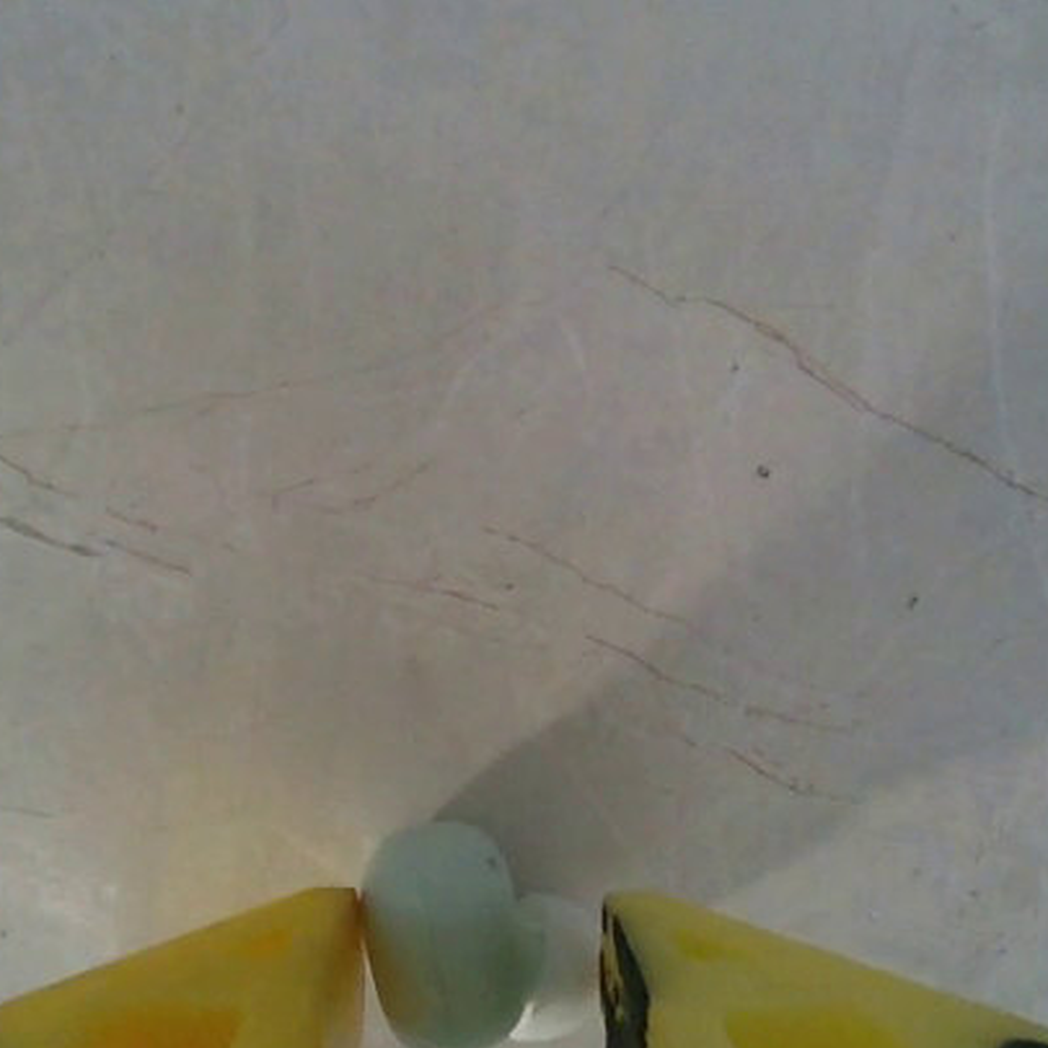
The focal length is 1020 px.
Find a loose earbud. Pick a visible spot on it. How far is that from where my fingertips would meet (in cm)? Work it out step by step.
Where the fingertips would meet: pixel (482, 943), depth: about 9.3 cm
Loose earbud: pixel (436, 940), depth: about 8.7 cm
Ahead = object depth - fingertip depth = 8.7 - 9.3 = -0.6 cm
Right of the fingertips: about -0.4 cm
Down from the fingertips: about -0.3 cm
Straight-line distance = sqrt(ahead^2 + right^2 + down^2) = sqrt((-0.6)^2 + (-0.4)^2 + (-0.3)^2) = 0.8 cm
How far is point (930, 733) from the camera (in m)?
0.104
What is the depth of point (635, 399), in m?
0.091
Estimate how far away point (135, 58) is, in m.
0.079
